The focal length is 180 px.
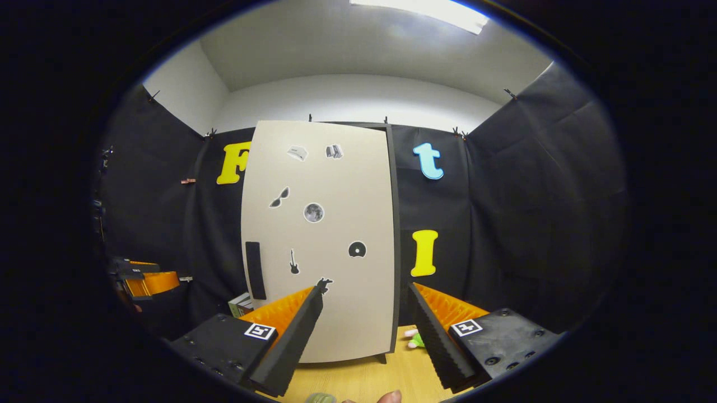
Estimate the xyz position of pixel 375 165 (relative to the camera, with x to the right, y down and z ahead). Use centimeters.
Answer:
(4.1, -11.8, 45.6)

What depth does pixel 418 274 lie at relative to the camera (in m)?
0.934

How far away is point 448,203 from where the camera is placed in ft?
3.403

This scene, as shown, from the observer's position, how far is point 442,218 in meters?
1.010

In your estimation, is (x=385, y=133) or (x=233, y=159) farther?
(x=233, y=159)

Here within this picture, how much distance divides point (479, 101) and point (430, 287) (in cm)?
209.2

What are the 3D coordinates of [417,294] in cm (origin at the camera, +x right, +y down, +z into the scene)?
(4.4, 7.7, 11.7)

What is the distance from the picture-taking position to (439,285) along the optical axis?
946 mm

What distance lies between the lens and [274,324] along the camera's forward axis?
7.5 cm

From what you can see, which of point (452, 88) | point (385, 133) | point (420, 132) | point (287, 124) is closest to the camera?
point (287, 124)

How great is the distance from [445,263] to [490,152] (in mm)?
819

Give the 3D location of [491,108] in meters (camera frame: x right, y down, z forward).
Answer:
(1.471, -1.233, 1.287)

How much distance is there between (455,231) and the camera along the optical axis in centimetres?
100.8

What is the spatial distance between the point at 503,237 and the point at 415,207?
0.550m

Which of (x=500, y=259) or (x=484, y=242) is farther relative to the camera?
(x=484, y=242)

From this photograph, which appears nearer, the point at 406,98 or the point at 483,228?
the point at 483,228

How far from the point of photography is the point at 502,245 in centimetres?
70.1

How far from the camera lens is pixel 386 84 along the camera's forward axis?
112.5 centimetres

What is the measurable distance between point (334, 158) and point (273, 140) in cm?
16.9

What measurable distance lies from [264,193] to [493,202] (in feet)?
3.513

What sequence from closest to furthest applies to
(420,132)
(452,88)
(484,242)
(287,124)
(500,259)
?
1. (287,124)
2. (500,259)
3. (484,242)
4. (420,132)
5. (452,88)

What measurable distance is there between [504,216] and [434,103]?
45.05 inches

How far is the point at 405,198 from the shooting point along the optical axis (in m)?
0.991
